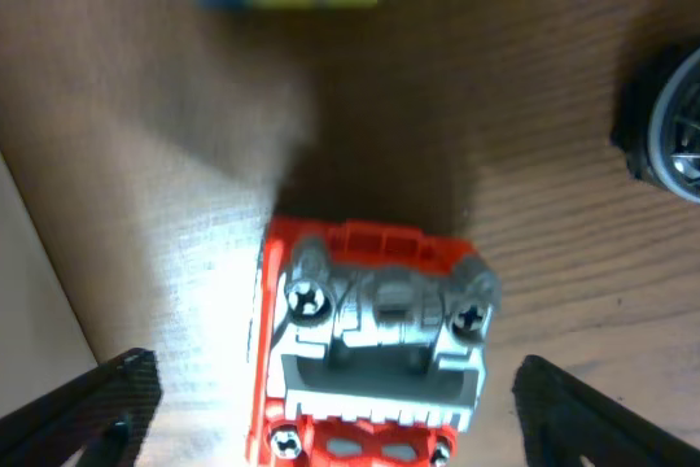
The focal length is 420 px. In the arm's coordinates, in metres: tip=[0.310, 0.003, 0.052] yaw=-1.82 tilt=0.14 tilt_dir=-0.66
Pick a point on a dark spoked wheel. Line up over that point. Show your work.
Dark spoked wheel: pixel (699, 117)
Going straight down, the gripper lands at: (329, 370)
Error right in the image: about 0.108 m
Error up in the image: about 0.058 m
Image right, in the arm's axes = (cos(yaw), sin(yaw)) = (cos(-1.82), sin(-1.82)) = (-0.247, -0.969)
Image up, in the arm's axes = (-sin(yaw), cos(yaw)) = (0.969, -0.247)
Move = error right * image right + error up * image up = 0.108 * (-0.247, -0.969) + 0.058 * (0.969, -0.247) = (0.030, -0.119) m
New position = tip + move = (0.310, 0.003) + (0.030, -0.119) = (0.340, -0.116) m
Length of the move = sqrt(0.030^2 + (-0.119)^2) = 0.123 m
Lined up to begin with (within 0.02 m)? 0.123 >= 0.02, so no
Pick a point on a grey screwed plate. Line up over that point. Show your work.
Grey screwed plate: pixel (367, 323)
Going straight down, the gripper lands at: (329, 370)
Error right in the image: about 0.008 m
Error up in the image: about 0.011 m
Image right, in the arm's axes = (cos(yaw), sin(yaw)) = (cos(-1.82), sin(-1.82)) = (-0.247, -0.969)
Image up, in the arm's axes = (-sin(yaw), cos(yaw)) = (0.969, -0.247)
Move = error right * image right + error up * image up = 0.008 * (-0.247, -0.969) + 0.011 * (0.969, -0.247) = (0.009, -0.010) m
New position = tip + move = (0.310, 0.003) + (0.009, -0.010) = (0.319, -0.007) m
Length of the move = sqrt(0.009^2 + (-0.010)^2) = 0.013 m
Lined up to begin with (within 0.02 m)? 0.013 < 0.02, so yes
